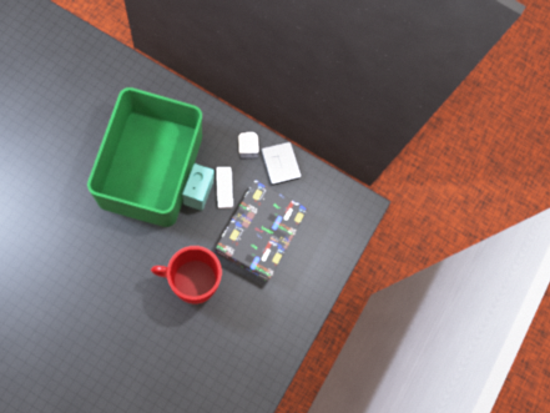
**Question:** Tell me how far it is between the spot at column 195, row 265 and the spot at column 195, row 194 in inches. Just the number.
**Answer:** 5.3

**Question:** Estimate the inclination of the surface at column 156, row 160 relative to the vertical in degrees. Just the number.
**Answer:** 90

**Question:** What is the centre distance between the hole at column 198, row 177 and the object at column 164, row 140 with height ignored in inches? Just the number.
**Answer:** 3.9

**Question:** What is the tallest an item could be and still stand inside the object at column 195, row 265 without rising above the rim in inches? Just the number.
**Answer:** 3.8

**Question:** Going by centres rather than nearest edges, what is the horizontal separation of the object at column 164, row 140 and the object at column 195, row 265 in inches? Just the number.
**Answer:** 9.2

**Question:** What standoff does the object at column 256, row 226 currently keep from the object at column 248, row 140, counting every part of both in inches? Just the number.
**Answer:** 2.3

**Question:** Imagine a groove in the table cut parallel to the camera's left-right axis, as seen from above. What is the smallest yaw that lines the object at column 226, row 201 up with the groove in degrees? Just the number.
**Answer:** 86

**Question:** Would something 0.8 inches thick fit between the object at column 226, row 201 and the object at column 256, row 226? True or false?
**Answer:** false

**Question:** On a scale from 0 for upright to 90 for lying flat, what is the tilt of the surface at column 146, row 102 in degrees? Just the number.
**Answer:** 0

